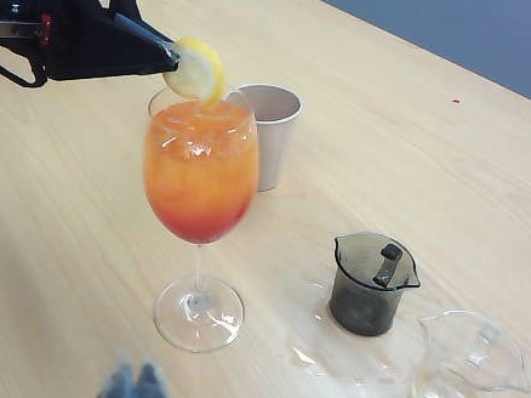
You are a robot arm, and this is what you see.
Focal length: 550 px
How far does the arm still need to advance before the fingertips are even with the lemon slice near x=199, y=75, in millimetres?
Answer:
264 millimetres.
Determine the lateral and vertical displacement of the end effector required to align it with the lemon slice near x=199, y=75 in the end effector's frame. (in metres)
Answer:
Right 0.01 metres and down 0.06 metres.
